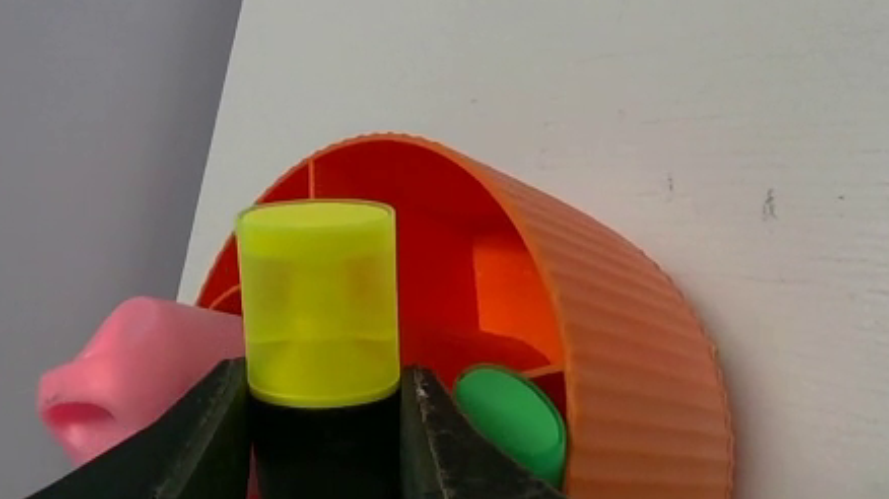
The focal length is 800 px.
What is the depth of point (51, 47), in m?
0.45
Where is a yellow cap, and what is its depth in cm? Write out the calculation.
Position in the image: (319, 274)
Edge pixels: (314, 201), (321, 406)
Apparent size = sqrt((321 - 314)**2 + (406 - 201)**2) = 205 px
Real size ~ 3.4 cm
Distance from the camera = focal length * real size / apparent size = 800 * 3.4 / 205 = 13.3 cm
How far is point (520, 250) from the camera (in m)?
0.25
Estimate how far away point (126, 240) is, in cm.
48.3
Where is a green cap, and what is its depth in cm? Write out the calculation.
Position in the image: (508, 410)
Edge pixels: (465, 373), (565, 456)
Apparent size = sqrt((565 - 465)**2 + (456 - 373)**2) = 130 px
Real size ~ 2.4 cm
Distance from the camera = focal length * real size / apparent size = 800 * 2.4 / 130 = 14.8 cm
